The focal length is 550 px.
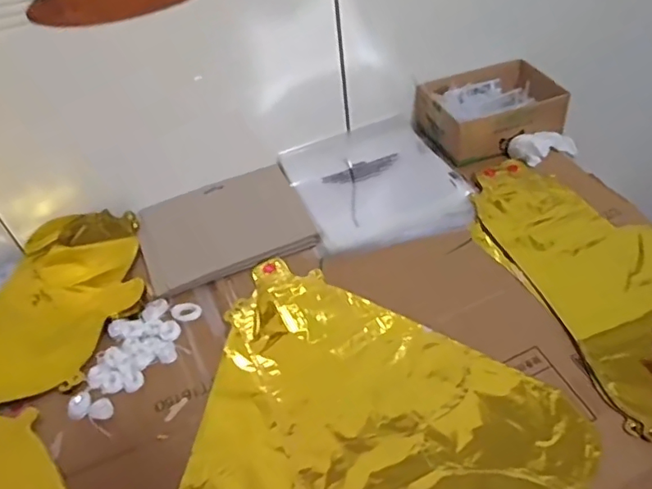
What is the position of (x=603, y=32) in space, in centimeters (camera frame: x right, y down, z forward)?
(66.1, -50.6, 127.1)

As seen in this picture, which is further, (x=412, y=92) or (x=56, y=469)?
(x=412, y=92)

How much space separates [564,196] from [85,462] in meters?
0.620

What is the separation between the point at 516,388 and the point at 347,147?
454 millimetres

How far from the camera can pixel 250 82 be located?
73.6 centimetres

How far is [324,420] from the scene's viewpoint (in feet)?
1.738

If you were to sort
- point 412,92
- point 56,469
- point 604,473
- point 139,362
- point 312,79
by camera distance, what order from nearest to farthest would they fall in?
point 604,473 < point 56,469 < point 139,362 < point 312,79 < point 412,92

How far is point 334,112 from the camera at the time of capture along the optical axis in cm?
80.3

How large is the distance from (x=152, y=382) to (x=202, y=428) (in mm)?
79

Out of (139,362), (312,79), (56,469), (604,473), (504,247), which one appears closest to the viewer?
(604,473)

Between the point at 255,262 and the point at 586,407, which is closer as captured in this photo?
the point at 586,407

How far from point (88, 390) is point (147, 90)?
0.351 meters

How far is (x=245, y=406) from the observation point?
0.547m

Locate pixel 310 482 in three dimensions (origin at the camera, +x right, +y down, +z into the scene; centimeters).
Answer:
(-1.3, 20.9, 49.1)

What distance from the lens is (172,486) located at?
50.4 centimetres

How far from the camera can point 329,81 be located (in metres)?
0.769

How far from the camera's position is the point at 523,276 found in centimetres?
63.0

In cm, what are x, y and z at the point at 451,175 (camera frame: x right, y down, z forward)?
(17.6, -9.7, 76.1)

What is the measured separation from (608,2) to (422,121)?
706mm

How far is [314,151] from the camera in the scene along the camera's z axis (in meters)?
0.826

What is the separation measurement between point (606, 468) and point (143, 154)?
622 millimetres

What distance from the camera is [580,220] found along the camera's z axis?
0.655m

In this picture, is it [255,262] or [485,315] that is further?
[255,262]
